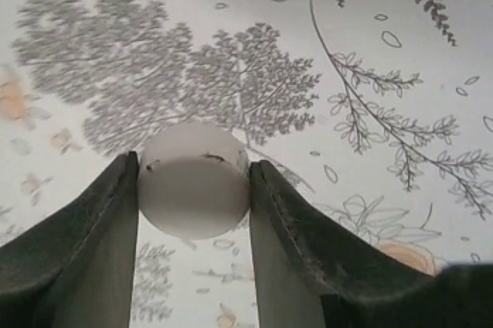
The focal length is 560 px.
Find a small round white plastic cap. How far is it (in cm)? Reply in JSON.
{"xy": [193, 163], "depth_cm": 13.2}
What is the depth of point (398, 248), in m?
0.235
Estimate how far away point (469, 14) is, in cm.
19.7
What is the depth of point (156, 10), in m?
0.210
